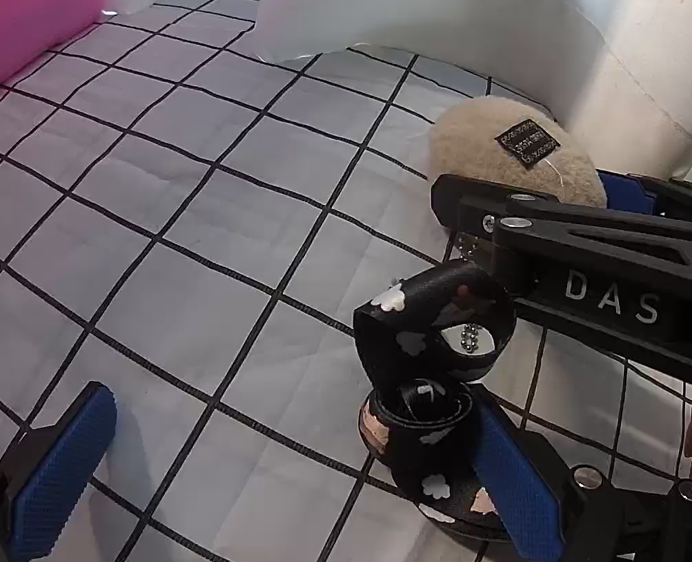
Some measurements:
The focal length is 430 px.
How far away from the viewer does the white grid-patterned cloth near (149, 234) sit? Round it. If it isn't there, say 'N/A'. 14 cm
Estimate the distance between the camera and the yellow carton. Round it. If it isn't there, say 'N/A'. N/A
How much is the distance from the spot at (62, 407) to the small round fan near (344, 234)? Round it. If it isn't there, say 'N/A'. N/A
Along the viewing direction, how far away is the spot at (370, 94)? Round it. 19 cm
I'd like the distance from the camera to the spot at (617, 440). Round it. 13 cm
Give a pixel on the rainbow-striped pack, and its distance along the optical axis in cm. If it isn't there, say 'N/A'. N/A
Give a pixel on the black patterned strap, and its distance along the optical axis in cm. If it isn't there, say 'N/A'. (432, 358), 10 cm
